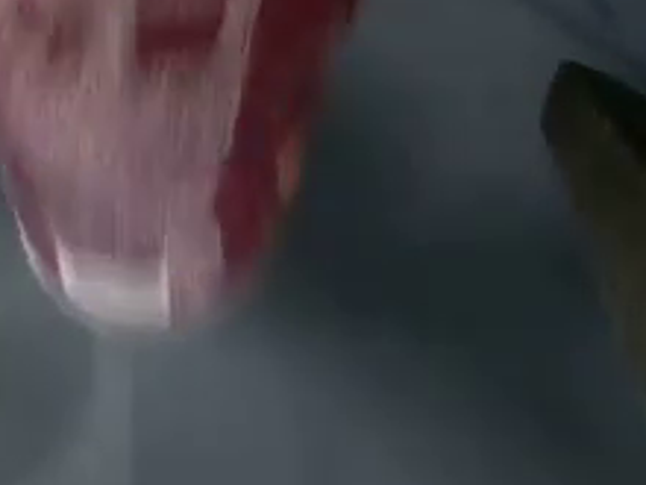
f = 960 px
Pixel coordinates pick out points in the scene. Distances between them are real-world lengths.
distance from the point at column 218, row 348 to the point at column 524, row 457: 3.0 inches
camera-to-point at column 362, row 354 distance: 9.9 inches
depth of the point at column 339, row 145: 10.5 inches
Distance (the point at column 256, row 354, the point at column 339, row 145): 2.4 inches
the point at column 430, row 113–the point at column 576, row 307 distance: 2.4 inches
camera depth of the point at column 524, row 457: 9.9 inches
the point at column 218, row 348 depth: 9.5 inches
